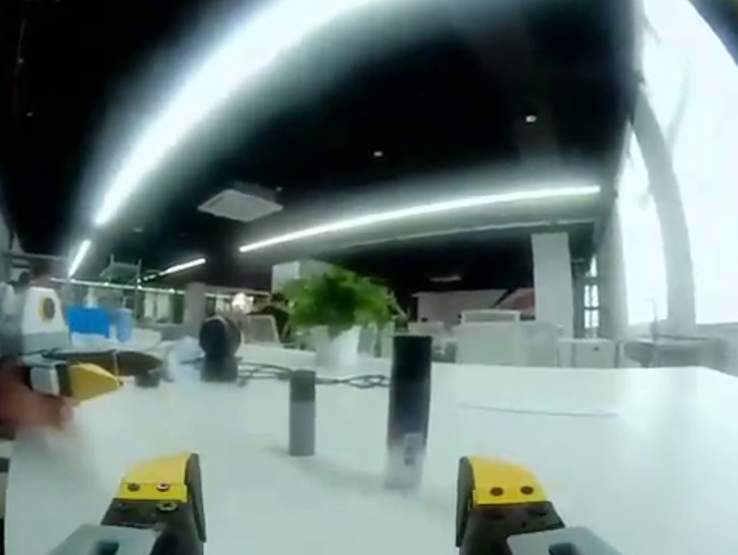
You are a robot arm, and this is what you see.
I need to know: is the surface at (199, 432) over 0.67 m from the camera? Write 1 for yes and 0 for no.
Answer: 0
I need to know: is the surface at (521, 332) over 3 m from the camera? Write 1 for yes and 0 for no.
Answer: 0
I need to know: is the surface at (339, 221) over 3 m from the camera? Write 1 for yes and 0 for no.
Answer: 1
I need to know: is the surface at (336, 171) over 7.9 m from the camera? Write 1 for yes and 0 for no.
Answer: 0
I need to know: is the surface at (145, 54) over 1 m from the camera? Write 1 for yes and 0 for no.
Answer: 1
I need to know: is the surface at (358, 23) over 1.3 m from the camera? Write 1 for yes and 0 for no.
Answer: 1
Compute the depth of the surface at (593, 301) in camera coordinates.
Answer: Roughly 4.5 m from the viewpoint.
